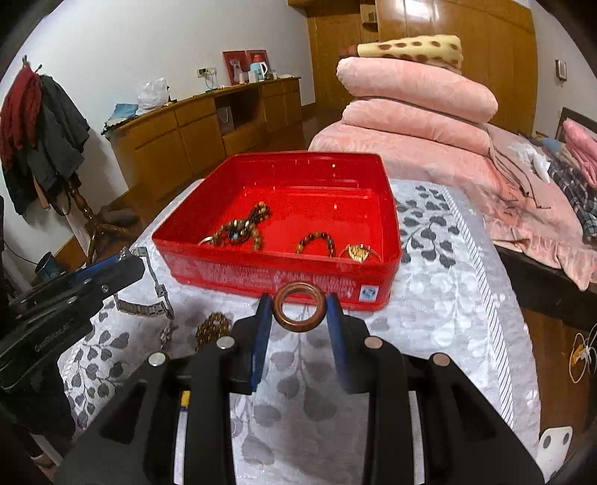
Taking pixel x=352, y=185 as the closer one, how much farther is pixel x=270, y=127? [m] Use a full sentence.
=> Taking pixel x=352, y=185 as the reference, pixel x=270, y=127 is farther away by 1.798 m.
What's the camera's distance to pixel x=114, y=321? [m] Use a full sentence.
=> Along the camera's viewing axis, pixel x=114, y=321 is 0.204 m out.
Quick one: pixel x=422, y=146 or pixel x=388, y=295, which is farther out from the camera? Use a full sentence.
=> Checking pixel x=388, y=295 against pixel x=422, y=146, the farther from the camera turns out to be pixel x=422, y=146.
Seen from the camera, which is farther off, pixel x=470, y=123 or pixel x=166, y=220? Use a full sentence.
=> Between pixel x=166, y=220 and pixel x=470, y=123, the one that lies farther from the camera is pixel x=470, y=123.
